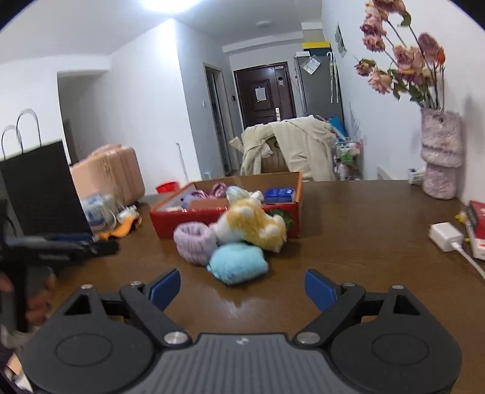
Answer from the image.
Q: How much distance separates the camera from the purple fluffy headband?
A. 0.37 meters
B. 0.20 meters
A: A.
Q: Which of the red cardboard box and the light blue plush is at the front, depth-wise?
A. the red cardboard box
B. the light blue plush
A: B.
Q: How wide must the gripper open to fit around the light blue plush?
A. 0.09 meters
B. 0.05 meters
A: A.
